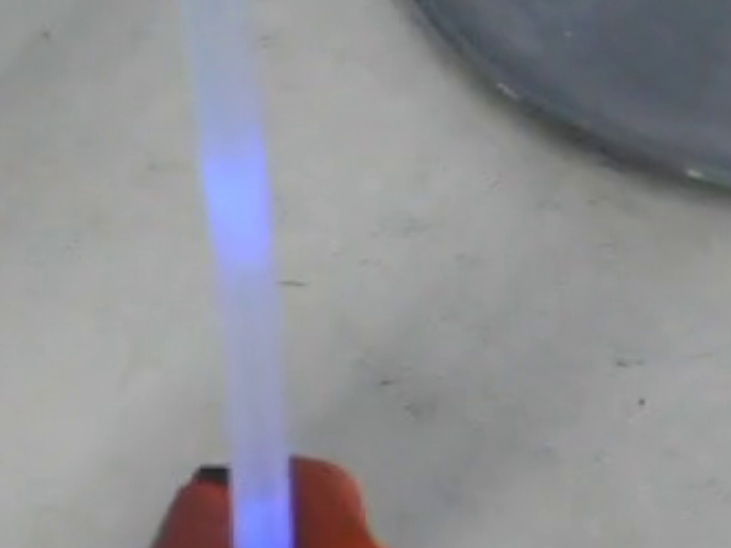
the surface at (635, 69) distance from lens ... 30.8 cm
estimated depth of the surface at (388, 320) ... 28.9 cm
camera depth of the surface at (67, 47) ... 35.1 cm
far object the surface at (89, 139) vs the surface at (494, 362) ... the surface at (89, 139)
